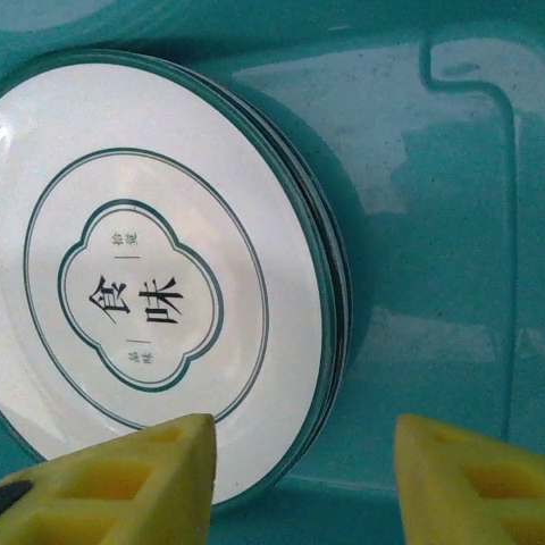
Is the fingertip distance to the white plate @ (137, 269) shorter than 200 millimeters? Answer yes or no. Yes
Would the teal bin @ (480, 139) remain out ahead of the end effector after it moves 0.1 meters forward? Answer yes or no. No
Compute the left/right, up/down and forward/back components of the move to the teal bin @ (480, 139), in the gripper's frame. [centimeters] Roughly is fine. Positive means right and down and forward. (+6, -5, +8)
